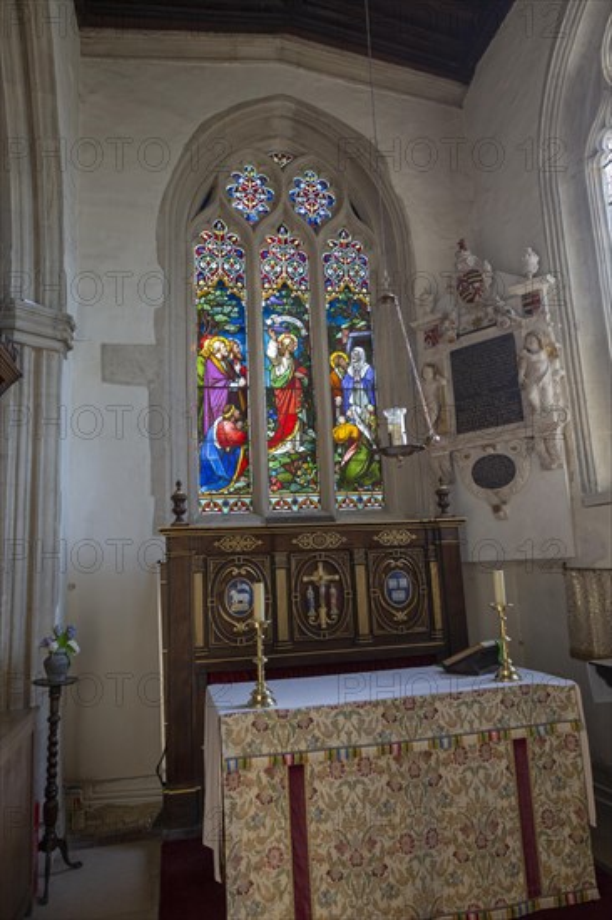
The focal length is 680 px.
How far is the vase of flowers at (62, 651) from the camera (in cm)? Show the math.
Opposite edges: (56, 625), (64, 682)
True size: about 33.1 cm
Apparent size = sqrt((64 - 56)^2 + (682 - 625)^2) = 58 px
Distance from the camera = focal length * true size / apparent size = 680 * 33.1 / 58 = 388.1 cm
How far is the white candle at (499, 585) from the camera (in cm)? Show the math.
Opposite edges: (498, 569), (500, 606)
True size: about 19.4 cm
Apparent size = sqrt((500 - 498)^2 + (606 - 569)^2) = 37 px
Distance from the camera = focal length * true size / apparent size = 680 * 19.4 / 37 = 356.5 cm
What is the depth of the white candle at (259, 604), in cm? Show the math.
Opposite edges: (259, 581), (259, 622)
True size: about 19.6 cm
Apparent size = 622 - 581 = 41 px
Distance from the camera = focal length * true size / apparent size = 680 * 19.6 / 41 = 325.1 cm
